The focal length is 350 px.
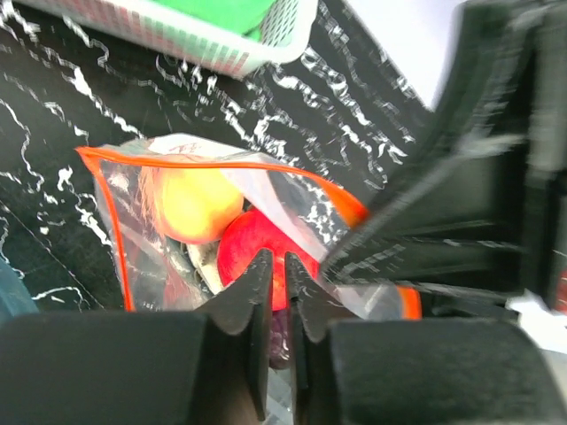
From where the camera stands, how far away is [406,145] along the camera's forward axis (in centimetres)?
51.0

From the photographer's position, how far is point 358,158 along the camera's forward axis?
0.472m

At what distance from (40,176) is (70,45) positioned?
14.4 cm

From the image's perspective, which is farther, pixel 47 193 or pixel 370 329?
pixel 47 193

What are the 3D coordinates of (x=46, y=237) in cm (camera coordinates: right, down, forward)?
(-22.1, 2.0, 31.7)

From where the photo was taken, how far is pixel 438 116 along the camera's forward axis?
0.126 m

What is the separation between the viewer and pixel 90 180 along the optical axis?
0.339 meters

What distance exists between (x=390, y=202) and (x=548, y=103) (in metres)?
0.056

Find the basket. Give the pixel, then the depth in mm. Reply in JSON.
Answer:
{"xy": [204, 49], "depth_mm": 349}

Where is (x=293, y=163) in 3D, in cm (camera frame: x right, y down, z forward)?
(1.1, -6.5, 43.1)

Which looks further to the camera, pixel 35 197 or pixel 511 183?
pixel 35 197

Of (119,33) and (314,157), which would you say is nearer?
(119,33)

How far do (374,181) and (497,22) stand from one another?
1.269 ft

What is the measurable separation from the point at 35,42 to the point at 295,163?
0.299 metres

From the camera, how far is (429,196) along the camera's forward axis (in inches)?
4.85

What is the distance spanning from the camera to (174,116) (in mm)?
384

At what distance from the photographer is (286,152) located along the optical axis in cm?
43.0

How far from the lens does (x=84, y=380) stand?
3.0cm
